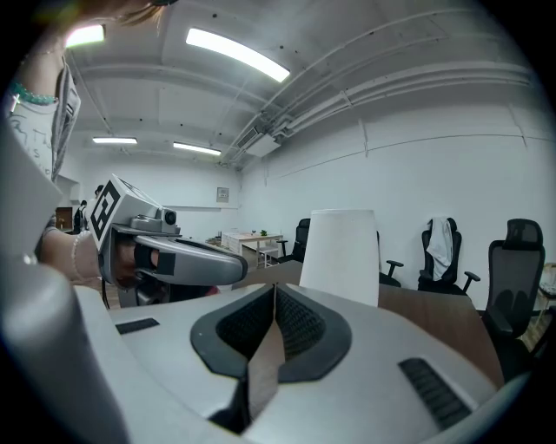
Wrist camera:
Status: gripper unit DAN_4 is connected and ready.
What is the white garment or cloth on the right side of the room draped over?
It is draped over the back of a black office chair.
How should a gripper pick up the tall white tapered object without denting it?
Close the jaws gently around its sides and lift it slowly without squeezing hard.
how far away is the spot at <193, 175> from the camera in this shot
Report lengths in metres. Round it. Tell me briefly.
Close to 4.1 metres.
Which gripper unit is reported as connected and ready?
The unit reported as connected and ready is DAN_4.
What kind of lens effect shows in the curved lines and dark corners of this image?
Wide-angle fisheye distortion
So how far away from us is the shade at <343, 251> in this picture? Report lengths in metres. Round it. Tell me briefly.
Close to 0.2 metres.
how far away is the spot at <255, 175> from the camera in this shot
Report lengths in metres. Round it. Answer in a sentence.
I'd say 4.2 metres.
